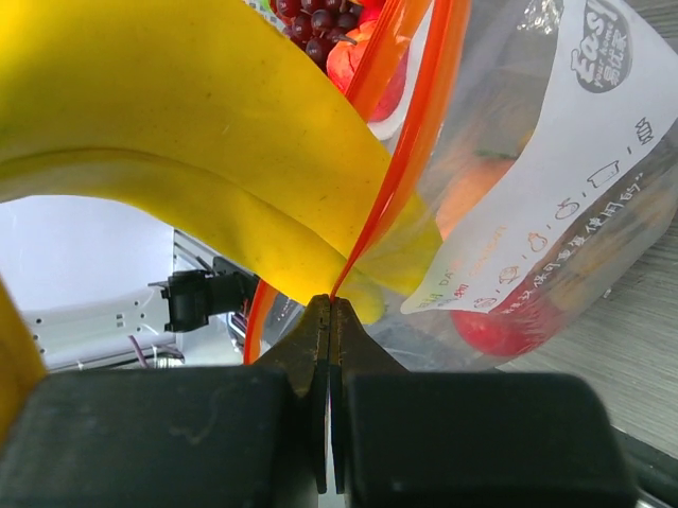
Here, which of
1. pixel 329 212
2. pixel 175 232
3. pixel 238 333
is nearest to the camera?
pixel 329 212

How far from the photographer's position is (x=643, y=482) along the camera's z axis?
296mm

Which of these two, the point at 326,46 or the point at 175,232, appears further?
the point at 175,232

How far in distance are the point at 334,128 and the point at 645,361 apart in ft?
0.924

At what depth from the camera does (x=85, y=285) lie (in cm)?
83.3

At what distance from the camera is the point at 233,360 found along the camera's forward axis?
752mm

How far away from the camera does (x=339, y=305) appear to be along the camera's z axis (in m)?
0.130

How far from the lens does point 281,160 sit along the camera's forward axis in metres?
0.142

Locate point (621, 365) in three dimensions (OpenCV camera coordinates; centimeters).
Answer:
(20.3, 8.0, 29.5)

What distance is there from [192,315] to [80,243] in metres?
0.368

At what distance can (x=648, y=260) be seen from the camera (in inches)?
10.89

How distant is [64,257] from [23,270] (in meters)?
0.067

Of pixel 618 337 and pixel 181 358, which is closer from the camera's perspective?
pixel 618 337

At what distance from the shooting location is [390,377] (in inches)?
1.39

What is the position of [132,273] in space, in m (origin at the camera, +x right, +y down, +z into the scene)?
(-0.442, 0.041, 0.885)

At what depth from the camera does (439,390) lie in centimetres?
3.4

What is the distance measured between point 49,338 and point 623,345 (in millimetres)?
569
